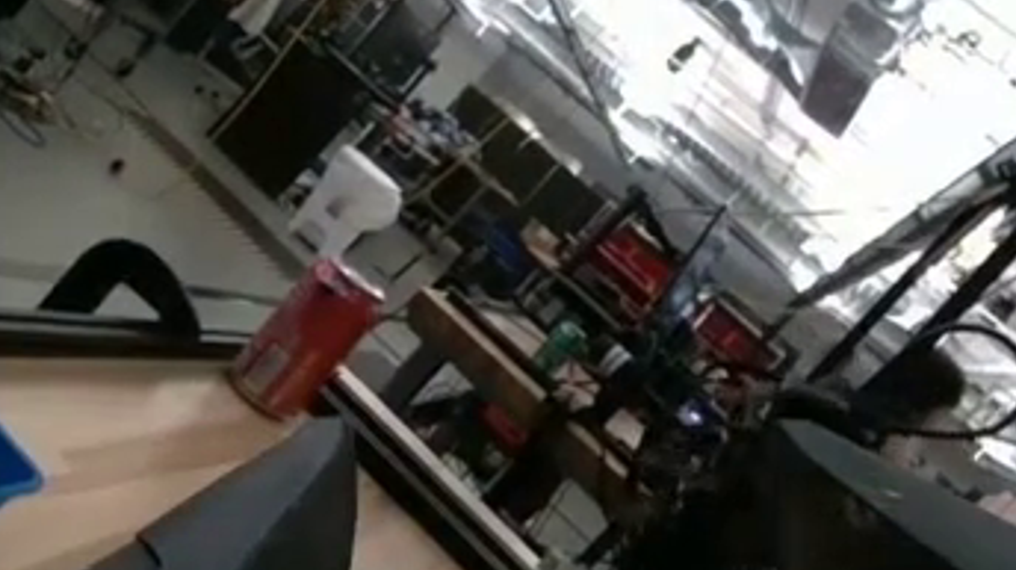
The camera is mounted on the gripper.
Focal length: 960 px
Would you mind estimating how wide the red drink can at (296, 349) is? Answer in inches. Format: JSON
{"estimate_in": 2.4}
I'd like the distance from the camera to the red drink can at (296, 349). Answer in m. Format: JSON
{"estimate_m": 0.713}
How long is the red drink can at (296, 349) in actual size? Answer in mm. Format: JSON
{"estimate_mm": 123}
